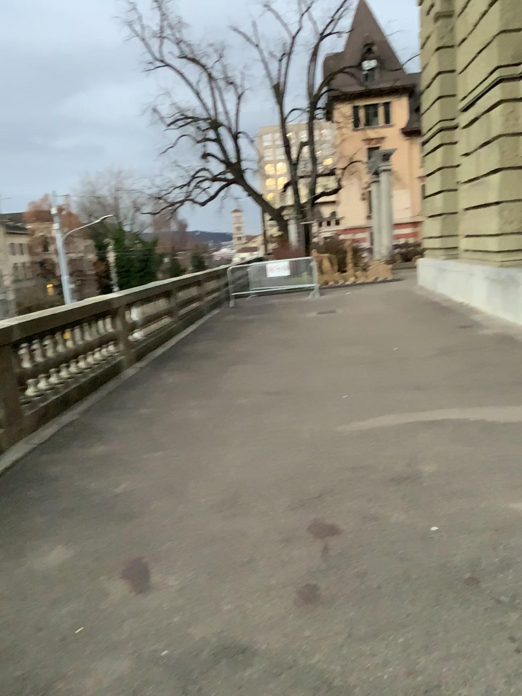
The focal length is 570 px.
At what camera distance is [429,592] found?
93.5 inches

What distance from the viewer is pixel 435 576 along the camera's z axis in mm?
2482

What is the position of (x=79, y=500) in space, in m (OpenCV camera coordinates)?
(-1.21, 1.07, 3.84)

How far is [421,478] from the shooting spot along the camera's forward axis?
3479 mm

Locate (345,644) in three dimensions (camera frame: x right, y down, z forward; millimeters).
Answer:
(317, 1128, 2135)

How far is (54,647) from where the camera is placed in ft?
7.79

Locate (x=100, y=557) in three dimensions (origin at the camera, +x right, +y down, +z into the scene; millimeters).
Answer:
(-840, 1145, 3035)

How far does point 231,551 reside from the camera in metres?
2.90

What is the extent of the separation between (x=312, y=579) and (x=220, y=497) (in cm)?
112

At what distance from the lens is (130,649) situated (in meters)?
2.28

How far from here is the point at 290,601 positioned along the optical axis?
244cm

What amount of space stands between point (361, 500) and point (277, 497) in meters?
0.51

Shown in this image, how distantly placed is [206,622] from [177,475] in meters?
1.72

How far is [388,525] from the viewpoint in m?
2.97

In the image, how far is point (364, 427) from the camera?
4.54m

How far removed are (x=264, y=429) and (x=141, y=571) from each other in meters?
2.07
